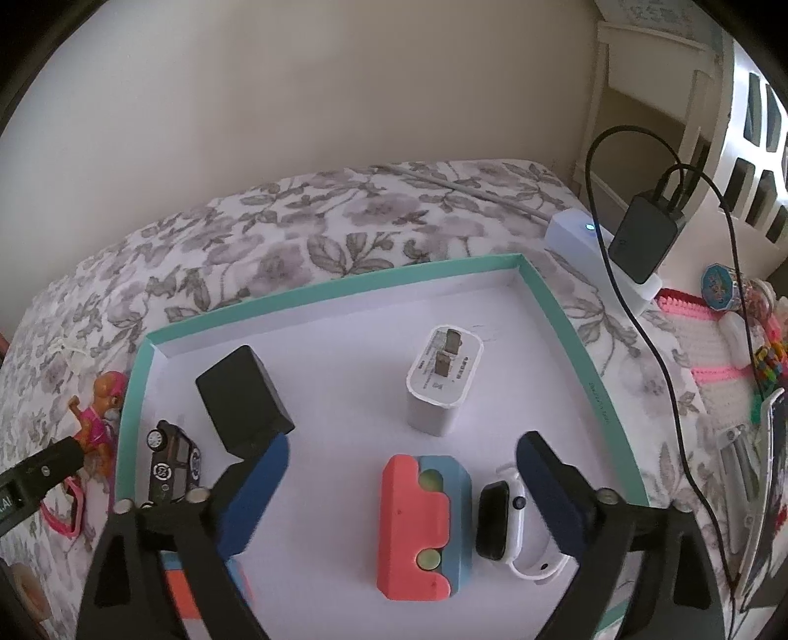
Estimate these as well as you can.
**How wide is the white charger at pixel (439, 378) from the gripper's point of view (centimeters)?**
Just about 2.7 cm.

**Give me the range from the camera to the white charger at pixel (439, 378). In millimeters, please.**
129 mm.

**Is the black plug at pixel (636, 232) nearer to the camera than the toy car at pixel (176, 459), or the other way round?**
It's the toy car.

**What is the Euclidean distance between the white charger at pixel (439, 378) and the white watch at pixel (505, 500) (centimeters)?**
About 6.0 cm apart.

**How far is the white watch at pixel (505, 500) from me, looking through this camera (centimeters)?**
Somewhere near 10.7 cm.

